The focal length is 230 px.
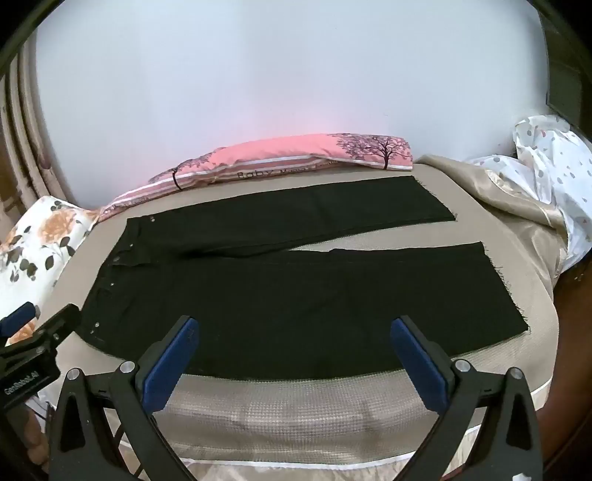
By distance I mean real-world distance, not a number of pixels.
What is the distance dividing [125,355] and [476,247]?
60.7cm

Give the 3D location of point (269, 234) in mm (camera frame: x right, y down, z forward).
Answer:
(-44, -32, 406)

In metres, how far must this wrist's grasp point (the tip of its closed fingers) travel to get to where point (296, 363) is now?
0.14

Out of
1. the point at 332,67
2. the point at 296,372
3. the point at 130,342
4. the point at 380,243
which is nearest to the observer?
the point at 296,372

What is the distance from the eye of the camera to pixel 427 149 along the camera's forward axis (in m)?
0.68

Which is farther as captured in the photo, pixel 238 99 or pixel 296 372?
pixel 238 99

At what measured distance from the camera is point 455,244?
340 millimetres

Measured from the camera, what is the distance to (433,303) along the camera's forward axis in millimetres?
267

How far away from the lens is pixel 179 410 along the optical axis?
0.19 meters

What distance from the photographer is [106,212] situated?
593mm

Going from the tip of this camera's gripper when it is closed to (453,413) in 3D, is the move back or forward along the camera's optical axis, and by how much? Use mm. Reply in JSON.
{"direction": "back", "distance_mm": 87}

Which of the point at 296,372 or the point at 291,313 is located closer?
the point at 296,372

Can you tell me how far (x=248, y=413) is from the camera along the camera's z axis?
0.18 meters

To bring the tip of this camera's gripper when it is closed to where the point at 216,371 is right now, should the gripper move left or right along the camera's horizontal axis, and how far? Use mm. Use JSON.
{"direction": "left", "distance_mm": 93}

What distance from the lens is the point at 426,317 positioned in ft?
0.83

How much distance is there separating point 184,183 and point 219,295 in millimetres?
415

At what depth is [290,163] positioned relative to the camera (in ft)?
1.79

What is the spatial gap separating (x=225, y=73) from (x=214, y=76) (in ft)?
0.13

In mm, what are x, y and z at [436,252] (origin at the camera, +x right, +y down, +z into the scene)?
(238, -1, 332)

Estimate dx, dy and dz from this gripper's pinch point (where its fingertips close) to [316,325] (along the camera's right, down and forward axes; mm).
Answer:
(26, 53, 140)

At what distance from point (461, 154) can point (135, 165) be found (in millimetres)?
1286

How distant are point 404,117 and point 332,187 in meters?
0.43

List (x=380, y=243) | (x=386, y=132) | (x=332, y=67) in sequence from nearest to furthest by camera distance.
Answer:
(x=380, y=243) → (x=332, y=67) → (x=386, y=132)

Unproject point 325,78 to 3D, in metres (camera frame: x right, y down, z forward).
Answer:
(0.093, -0.522, 0.540)

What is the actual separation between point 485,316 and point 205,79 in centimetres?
88.2

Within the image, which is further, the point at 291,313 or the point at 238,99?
the point at 238,99

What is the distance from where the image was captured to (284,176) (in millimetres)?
577
